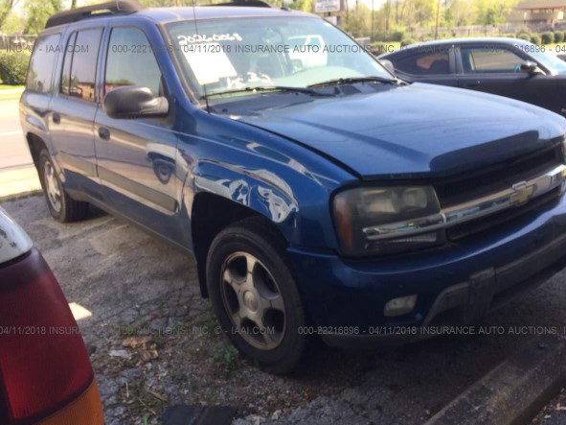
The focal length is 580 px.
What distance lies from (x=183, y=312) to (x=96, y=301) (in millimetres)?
697

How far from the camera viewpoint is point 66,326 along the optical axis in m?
1.46

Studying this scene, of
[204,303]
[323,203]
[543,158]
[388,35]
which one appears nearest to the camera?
[323,203]

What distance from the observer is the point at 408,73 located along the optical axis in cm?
864

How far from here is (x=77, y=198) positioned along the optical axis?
5.07 m

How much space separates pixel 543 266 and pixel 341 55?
2111mm

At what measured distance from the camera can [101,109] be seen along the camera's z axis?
13.5 ft

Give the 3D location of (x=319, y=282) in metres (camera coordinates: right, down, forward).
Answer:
(0.16, 0.30, 2.48)

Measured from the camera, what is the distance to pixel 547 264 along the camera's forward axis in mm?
2843

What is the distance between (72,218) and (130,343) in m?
2.57

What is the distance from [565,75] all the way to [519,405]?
6559mm

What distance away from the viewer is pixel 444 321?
256 cm

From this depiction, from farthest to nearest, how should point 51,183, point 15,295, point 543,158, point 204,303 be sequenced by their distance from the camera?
1. point 51,183
2. point 204,303
3. point 543,158
4. point 15,295

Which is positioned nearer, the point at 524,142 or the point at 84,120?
the point at 524,142

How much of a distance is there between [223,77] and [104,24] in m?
1.38

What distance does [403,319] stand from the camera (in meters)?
2.49

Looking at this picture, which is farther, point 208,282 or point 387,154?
point 208,282

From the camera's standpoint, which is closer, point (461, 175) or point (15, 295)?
point (15, 295)

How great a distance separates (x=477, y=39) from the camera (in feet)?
27.0

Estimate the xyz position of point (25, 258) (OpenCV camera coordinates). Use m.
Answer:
(-0.62, 0.11, 1.40)

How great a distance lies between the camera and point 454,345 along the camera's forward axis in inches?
125

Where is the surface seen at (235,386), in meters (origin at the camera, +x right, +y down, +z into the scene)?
(-0.24, 0.88, 2.96)

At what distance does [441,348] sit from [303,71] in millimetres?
1925
